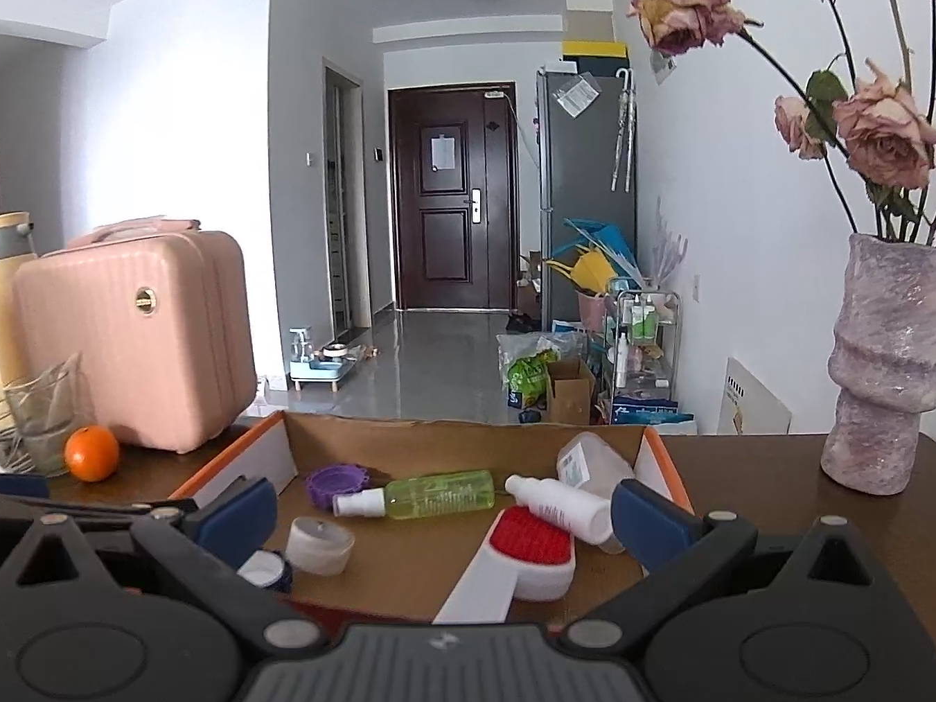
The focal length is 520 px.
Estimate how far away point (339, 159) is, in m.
3.691
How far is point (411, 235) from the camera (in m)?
4.748
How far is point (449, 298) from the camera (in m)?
4.867
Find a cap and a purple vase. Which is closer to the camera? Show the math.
Cap: pixel (368, 503), depth ~ 39.5 cm
Purple vase: pixel (873, 353), depth ~ 34.1 cm
Comparison: 34.1 < 39.5
Answer: purple vase
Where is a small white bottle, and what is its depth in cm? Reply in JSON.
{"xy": [576, 513], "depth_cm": 29.5}
